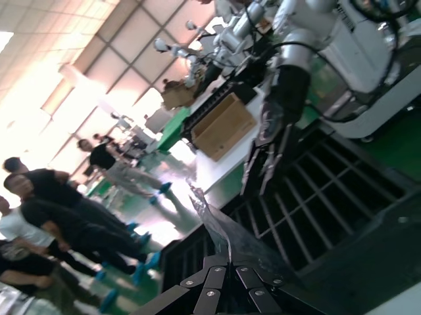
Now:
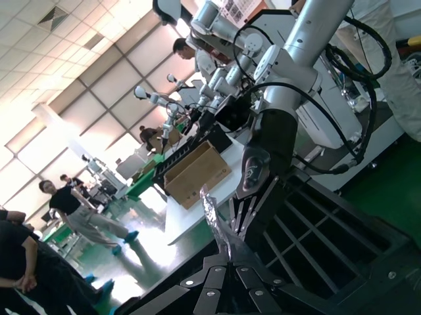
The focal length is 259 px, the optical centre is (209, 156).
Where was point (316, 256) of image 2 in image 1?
[336, 204]
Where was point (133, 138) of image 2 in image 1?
[157, 92]
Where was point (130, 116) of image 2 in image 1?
[152, 69]
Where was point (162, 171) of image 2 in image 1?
[189, 126]
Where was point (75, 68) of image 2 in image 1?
[93, 23]
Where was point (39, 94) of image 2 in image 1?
[62, 55]
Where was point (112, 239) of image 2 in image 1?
[148, 190]
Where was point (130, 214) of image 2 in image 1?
[162, 166]
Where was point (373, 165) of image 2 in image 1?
[409, 109]
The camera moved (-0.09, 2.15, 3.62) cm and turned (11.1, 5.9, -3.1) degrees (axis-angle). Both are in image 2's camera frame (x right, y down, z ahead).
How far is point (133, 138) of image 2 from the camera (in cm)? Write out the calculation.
In image 1: (157, 92)
Lens distortion: small
With the camera's turn undone = (157, 92) rotated by (-11.1, -5.9, 3.1) degrees = (133, 139)
Parallax in y = 139 − 138 = 1 px, too small to triangulate
Depth by eye ≈ 679.0 cm
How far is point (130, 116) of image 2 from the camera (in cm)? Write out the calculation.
In image 1: (152, 69)
Lens distortion: small
With the camera's turn undone = (152, 69) rotated by (-11.1, -5.9, 3.1) degrees = (130, 117)
Parallax in y = 117 − 116 = 1 px, too small to triangulate
Depth by eye ≈ 669.4 cm
